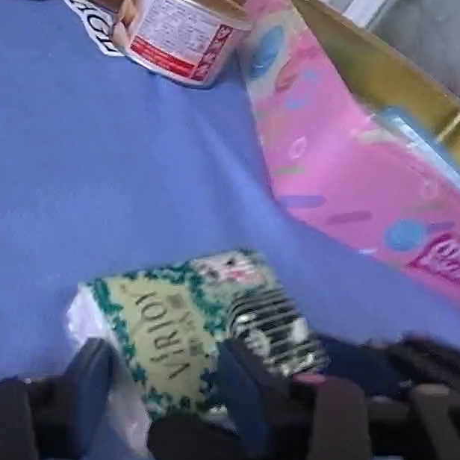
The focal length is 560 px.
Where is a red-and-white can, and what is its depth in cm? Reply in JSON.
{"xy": [179, 25], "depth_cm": 32.7}
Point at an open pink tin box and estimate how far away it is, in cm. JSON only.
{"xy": [393, 175], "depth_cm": 28.2}
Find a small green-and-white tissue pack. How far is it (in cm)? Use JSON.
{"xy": [187, 331], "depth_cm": 16.3}
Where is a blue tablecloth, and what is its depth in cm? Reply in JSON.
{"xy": [11, 189], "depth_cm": 20.2}
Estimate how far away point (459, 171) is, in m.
0.48
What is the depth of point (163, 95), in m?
0.33
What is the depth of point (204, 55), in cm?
34.4
